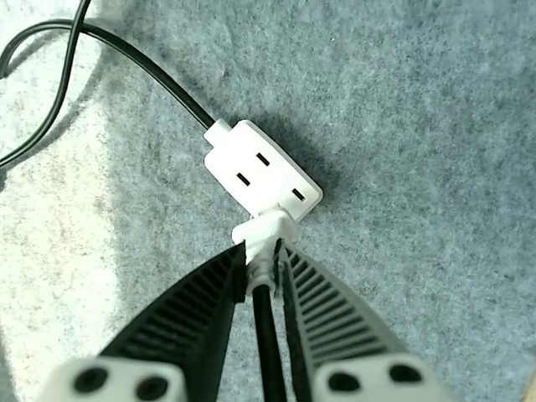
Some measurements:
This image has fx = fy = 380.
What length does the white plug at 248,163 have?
5.6 cm.
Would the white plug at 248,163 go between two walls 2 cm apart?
Nope.
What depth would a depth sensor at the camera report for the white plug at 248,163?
16.1 cm.
